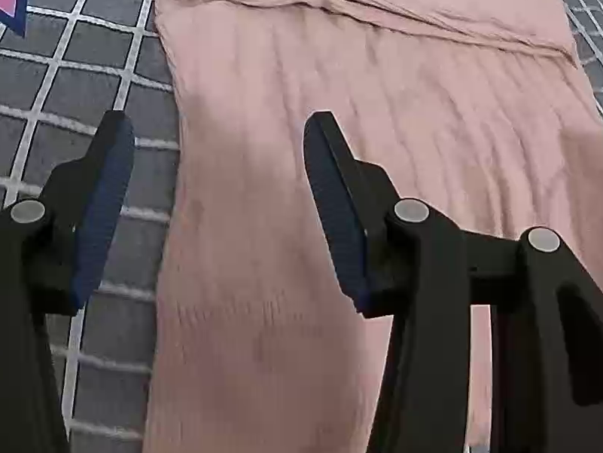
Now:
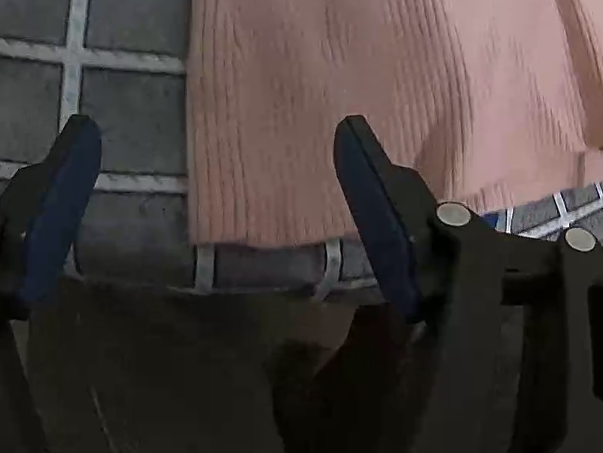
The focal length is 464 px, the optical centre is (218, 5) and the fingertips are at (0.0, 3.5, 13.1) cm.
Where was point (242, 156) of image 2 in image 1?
[182, 428]
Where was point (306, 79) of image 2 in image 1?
[239, 391]
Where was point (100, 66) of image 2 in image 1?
[90, 364]
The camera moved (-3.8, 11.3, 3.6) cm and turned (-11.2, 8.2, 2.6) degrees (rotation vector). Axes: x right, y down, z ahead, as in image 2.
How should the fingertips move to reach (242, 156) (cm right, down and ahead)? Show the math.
Same point in image 1: (182, 428)
Lens distortion: too large to triangulate
Depth by eye ≈ 13.6 cm
Right of the camera ≈ 0.7 cm
Down from the camera ≈ 4.6 cm
From the fingertips = (right, down, depth) - fingertips = (0.7, 4.6, 13.6) - (0.0, 3.5, 13.1) = (0.7, 1.1, 0.5) cm
Between the fingers? maybe
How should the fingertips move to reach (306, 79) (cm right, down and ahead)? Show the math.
Same point in image 1: (239, 391)
Lens distortion: too large to triangulate
Depth by eye ≈ 14.5 cm
Right of the camera = (x - centre x) · depth / focal length = (306 - 218) · 14.5 / 464 = 2.8 cm
Down from the camera = (y - centre y) · depth / focal length = (79 - 5) · 14.5 / 464 = 2.3 cm
From the fingertips = (right, down, depth) - fingertips = (2.8, 2.3, 14.5) - (0.0, 3.5, 13.1) = (2.8, -1.2, 1.4) cm
Between the fingers? no
